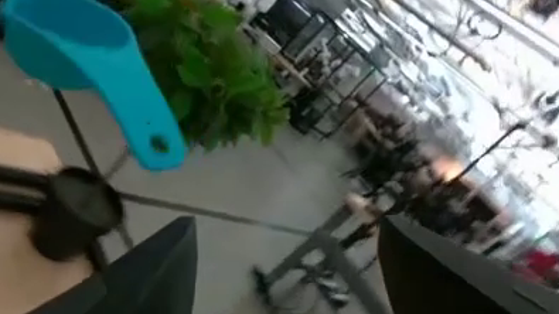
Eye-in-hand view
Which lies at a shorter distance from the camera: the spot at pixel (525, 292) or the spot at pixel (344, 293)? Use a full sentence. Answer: Of the spot at pixel (525, 292) and the spot at pixel (344, 293), the camera is closer to the spot at pixel (525, 292).
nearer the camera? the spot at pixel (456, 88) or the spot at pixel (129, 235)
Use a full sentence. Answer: In this photo, of the spot at pixel (456, 88) and the spot at pixel (129, 235), the one closer to the camera is the spot at pixel (129, 235).
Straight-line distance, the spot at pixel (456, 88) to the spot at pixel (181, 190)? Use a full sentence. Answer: The direct distance between the spot at pixel (456, 88) and the spot at pixel (181, 190) works out to 3.33 metres.
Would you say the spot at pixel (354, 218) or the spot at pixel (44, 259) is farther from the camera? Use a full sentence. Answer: Depth comparison of the spot at pixel (354, 218) and the spot at pixel (44, 259): the farther is the spot at pixel (354, 218).
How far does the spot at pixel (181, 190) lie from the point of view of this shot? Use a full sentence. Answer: The spot at pixel (181, 190) is at a depth of 2.92 metres.
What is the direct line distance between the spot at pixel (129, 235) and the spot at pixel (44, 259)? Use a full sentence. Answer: As the crow flies, the spot at pixel (129, 235) to the spot at pixel (44, 259) is 1.67 metres.
